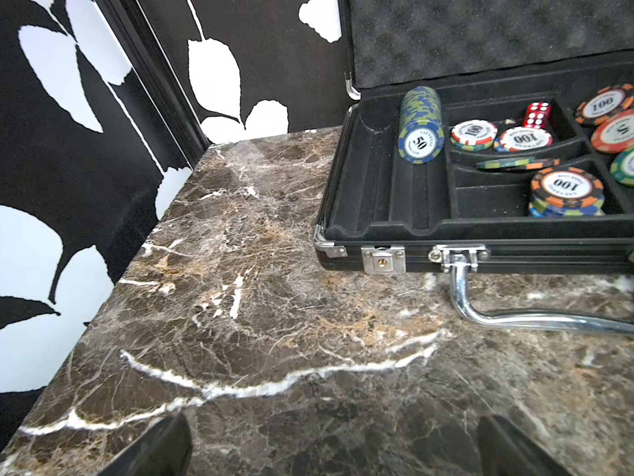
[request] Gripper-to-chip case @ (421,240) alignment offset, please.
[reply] The move is 5.6 cm right and 1.3 cm up.
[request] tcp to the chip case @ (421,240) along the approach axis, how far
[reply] 11.1 cm in the pointing direction.
